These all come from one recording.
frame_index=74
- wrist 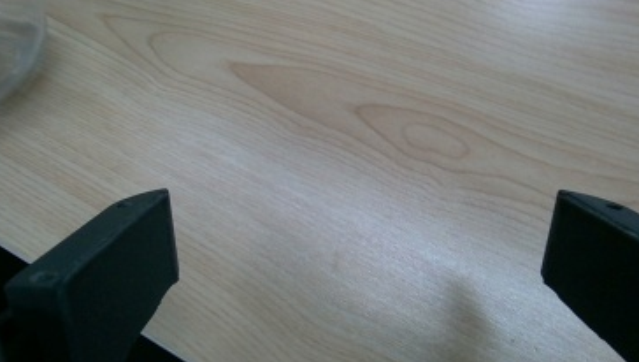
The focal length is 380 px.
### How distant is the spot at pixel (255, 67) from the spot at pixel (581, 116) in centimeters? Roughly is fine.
13

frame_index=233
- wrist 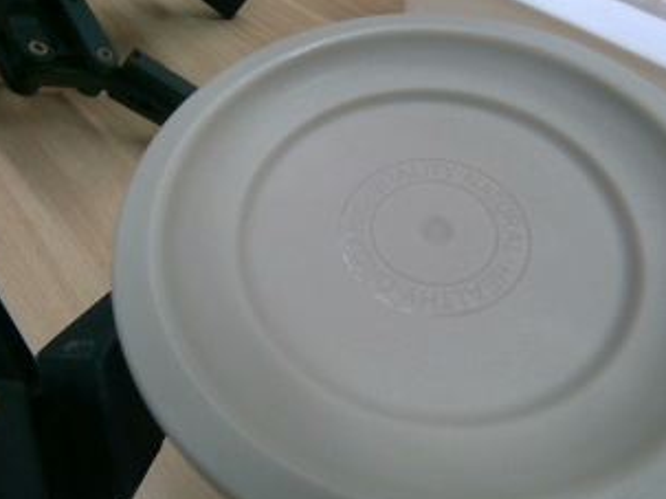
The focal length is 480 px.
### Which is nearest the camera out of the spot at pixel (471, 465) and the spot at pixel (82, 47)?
spot at pixel (471, 465)

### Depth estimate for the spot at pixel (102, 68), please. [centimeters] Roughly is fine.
18

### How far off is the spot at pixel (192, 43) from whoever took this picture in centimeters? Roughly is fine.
26

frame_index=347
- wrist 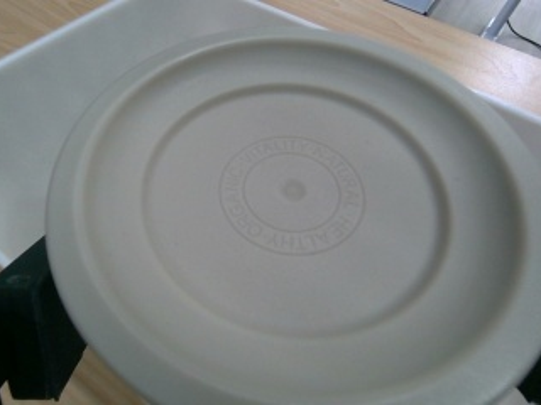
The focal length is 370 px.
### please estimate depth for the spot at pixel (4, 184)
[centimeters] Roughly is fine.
14

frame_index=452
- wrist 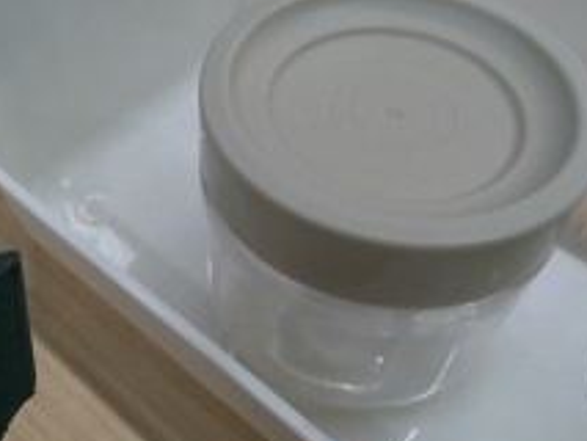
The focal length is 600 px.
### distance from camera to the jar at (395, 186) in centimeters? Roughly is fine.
11

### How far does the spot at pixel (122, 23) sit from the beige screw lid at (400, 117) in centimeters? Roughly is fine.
12

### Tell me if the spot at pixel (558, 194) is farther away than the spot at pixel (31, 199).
No.

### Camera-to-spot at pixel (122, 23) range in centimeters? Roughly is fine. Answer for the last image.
21

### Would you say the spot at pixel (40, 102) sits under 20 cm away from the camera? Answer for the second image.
No.

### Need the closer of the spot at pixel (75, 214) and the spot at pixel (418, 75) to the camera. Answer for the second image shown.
spot at pixel (418, 75)

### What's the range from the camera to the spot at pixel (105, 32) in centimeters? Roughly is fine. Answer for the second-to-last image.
15

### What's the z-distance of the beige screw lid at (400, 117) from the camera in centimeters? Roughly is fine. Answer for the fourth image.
12

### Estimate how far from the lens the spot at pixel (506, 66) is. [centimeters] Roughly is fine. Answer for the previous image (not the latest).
34

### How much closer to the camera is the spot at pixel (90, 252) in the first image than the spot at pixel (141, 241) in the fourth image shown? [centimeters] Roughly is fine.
14

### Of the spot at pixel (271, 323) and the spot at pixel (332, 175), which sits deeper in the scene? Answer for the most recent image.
spot at pixel (271, 323)

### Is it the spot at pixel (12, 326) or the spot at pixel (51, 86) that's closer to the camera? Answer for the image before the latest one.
spot at pixel (12, 326)

